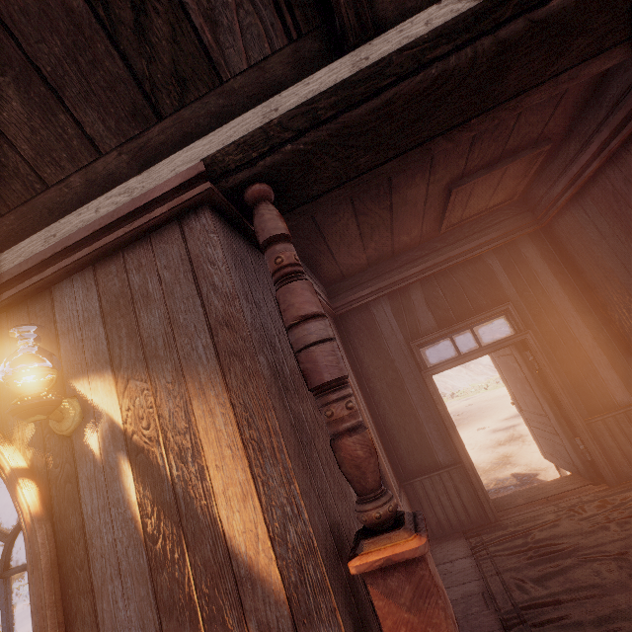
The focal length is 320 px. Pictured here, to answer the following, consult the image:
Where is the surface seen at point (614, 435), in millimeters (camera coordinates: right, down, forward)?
(4180, 1679, 4422)

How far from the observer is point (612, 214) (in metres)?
3.88

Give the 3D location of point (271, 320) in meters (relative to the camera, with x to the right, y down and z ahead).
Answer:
(-0.32, 0.03, 2.23)

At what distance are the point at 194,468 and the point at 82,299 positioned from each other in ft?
4.45

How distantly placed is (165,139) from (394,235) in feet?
11.5

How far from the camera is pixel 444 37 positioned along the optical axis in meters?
1.74

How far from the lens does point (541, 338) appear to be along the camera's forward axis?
16.1 ft

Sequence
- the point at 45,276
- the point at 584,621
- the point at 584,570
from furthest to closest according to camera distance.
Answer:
the point at 584,570, the point at 584,621, the point at 45,276

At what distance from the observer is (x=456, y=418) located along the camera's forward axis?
1873 cm

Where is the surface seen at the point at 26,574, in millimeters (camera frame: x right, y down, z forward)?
(-17298, 15412, 18859)

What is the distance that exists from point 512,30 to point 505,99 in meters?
0.52

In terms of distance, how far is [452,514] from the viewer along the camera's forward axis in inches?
186

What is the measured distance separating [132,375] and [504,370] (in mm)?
6357

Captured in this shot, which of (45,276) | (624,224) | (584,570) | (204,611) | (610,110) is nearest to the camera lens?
(204,611)

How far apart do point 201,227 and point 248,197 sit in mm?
350

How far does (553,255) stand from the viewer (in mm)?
5086

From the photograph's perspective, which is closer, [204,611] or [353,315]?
[204,611]

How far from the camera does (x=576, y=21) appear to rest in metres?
1.81

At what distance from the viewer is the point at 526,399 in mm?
5578

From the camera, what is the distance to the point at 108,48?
6.33 feet

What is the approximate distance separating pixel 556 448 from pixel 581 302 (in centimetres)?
244

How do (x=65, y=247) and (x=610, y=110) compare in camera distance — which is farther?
(x=610, y=110)

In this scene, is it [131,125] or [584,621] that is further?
[584,621]
